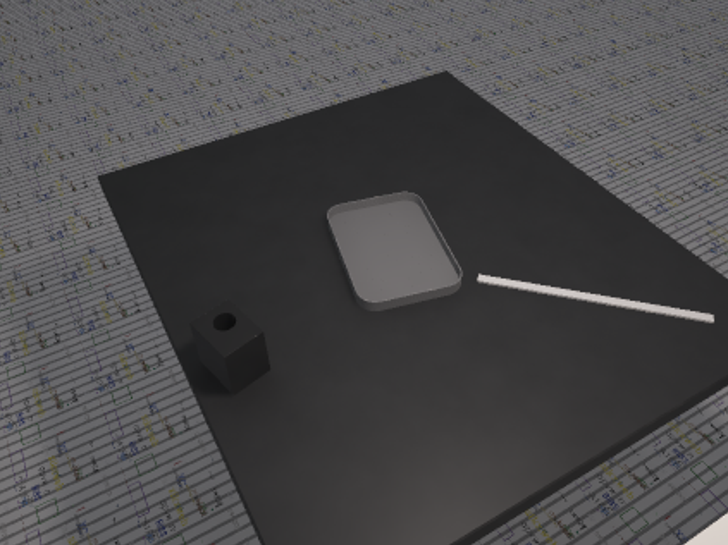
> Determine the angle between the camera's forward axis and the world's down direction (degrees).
45
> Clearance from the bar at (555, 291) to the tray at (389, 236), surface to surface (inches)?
0.8
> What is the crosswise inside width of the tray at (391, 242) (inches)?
5.3
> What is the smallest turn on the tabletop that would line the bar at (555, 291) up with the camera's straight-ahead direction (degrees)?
74
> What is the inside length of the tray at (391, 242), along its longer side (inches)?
7.5
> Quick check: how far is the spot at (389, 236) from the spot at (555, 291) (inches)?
9.0
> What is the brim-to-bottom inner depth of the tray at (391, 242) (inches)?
0.6
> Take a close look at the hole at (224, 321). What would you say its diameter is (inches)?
1.0
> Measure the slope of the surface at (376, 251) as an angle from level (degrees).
0
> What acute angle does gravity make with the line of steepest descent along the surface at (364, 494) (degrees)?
90
